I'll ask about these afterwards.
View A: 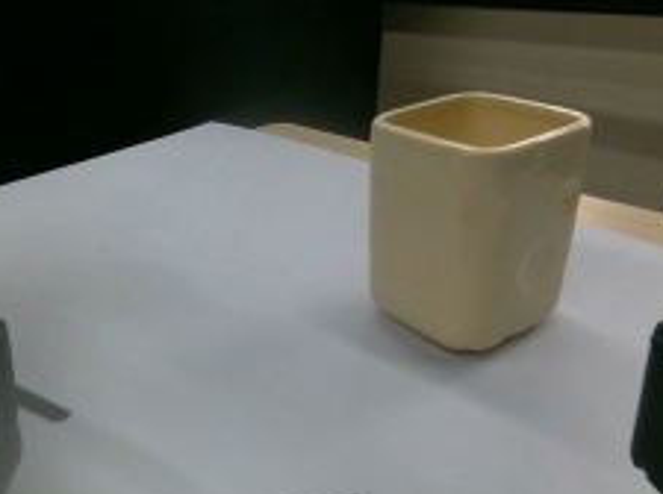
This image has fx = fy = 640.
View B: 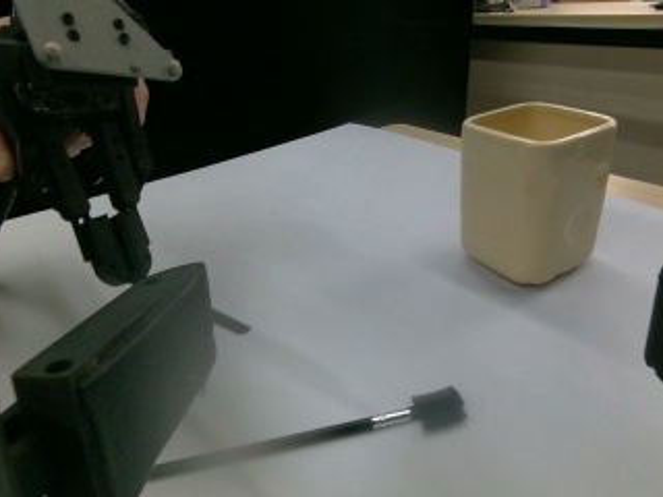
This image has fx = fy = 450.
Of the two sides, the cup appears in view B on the right.
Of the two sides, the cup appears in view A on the right.
